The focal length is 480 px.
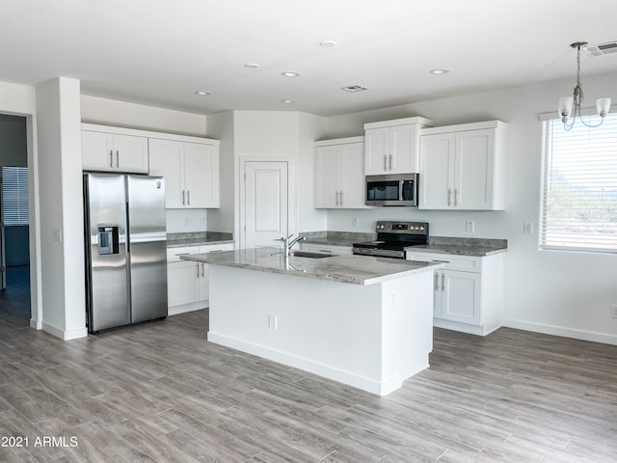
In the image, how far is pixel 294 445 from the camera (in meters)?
2.64

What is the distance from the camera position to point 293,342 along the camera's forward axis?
3.88 meters

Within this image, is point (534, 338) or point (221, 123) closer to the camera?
point (534, 338)

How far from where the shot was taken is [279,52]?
3.78 m

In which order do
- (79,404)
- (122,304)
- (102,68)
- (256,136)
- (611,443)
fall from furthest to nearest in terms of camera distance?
(256,136) → (122,304) → (102,68) → (79,404) → (611,443)

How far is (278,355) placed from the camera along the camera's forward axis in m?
3.97

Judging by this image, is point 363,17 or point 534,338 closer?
point 363,17

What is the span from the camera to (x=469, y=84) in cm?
479

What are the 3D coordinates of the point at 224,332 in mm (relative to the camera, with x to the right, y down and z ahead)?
(-791, 944, 4469)

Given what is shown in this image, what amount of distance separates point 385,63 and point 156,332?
345cm

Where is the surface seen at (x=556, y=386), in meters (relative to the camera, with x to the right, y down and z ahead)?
(1.80, 1.12, 3.45)

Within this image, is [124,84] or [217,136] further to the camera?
[217,136]

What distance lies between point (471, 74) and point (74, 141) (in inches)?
151

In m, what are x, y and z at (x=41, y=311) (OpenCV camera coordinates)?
(-2.84, 0.85, 5.07)

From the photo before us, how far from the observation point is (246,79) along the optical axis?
4.61 metres

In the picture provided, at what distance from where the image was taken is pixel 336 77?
4527mm

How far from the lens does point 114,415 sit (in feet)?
9.85

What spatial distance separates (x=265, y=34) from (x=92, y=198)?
100 inches

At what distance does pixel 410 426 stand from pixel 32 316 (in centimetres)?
431

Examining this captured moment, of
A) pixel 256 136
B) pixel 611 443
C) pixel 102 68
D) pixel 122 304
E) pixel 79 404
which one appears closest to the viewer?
pixel 611 443

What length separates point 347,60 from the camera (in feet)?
13.0

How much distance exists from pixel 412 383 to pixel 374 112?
12.2 ft

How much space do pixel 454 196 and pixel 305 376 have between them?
2.65 metres
